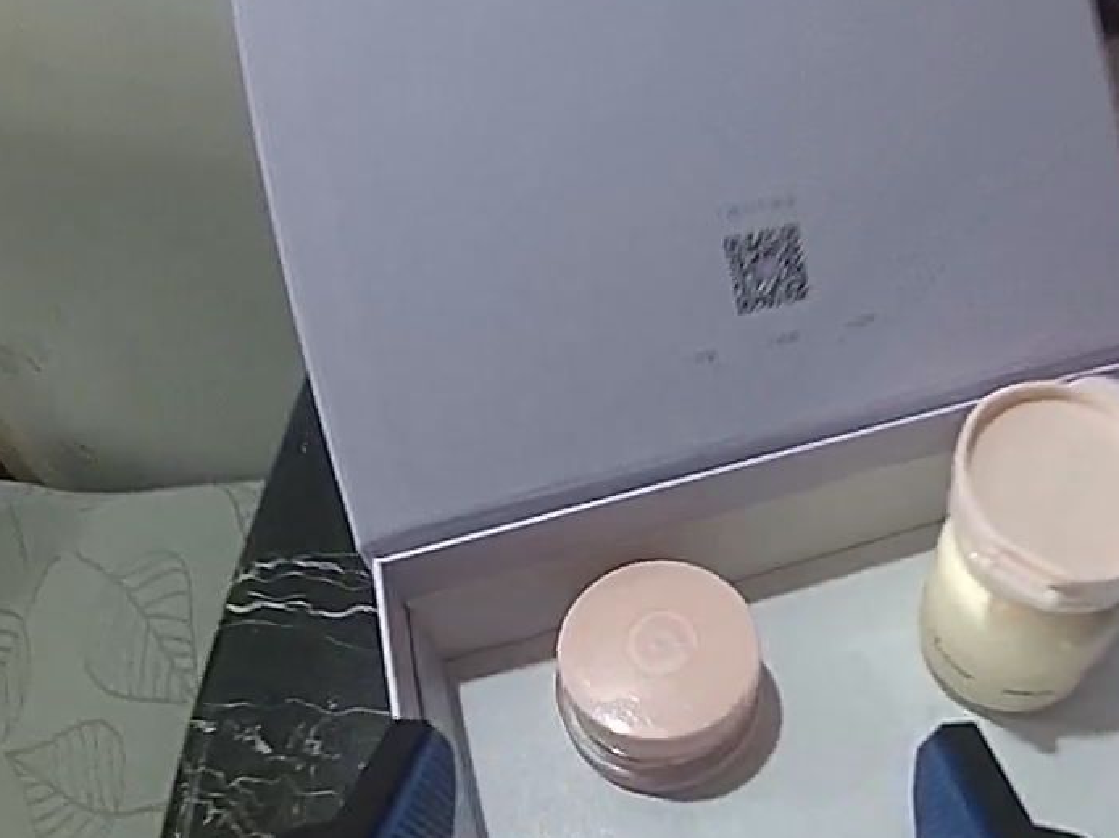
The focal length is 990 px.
> With the gripper fingers opening to 10 cm, is the low pink-lidded jar narrow enough to fit between them?
Yep
> Which way along the image's horizontal axis does the wide pink cap at (1060, 553) need to go to meet the low pink-lidded jar? Reply with left or right.
Left
